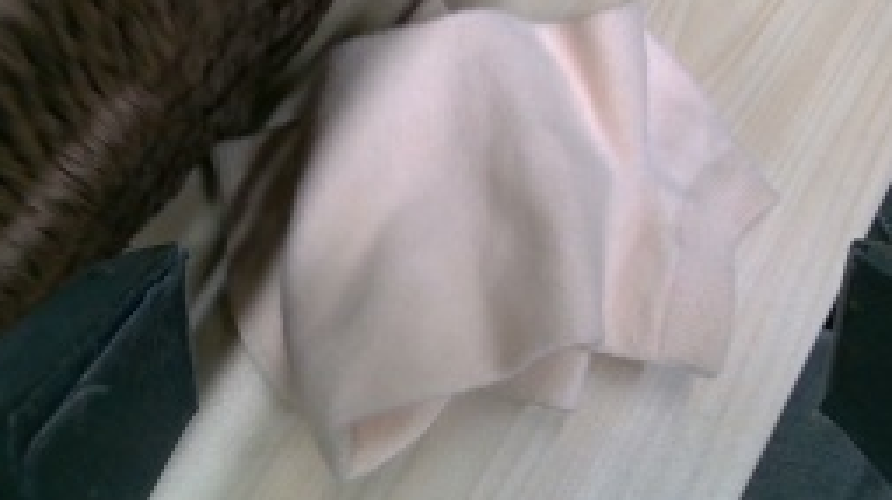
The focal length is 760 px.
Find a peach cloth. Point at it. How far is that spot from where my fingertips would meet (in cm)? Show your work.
Where the fingertips would meet: at (502, 281), depth ≈ 11.4 cm
Peach cloth: at (494, 215), depth ≈ 16.5 cm
Forward = object depth - fingertip depth = 16.5 - 11.4 = 5.1 cm
Right of the fingertips ≈ 0.3 cm
Down from the fingertips ≈ -1.1 cm
Distance = sqrt(forward^2 + right^2 + down^2) = sqrt(5.1^2 + 0.3^2 + (-1.1)^2) = 5.2 cm
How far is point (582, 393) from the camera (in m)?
0.193
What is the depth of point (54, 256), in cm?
9.5
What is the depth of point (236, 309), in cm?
17.4
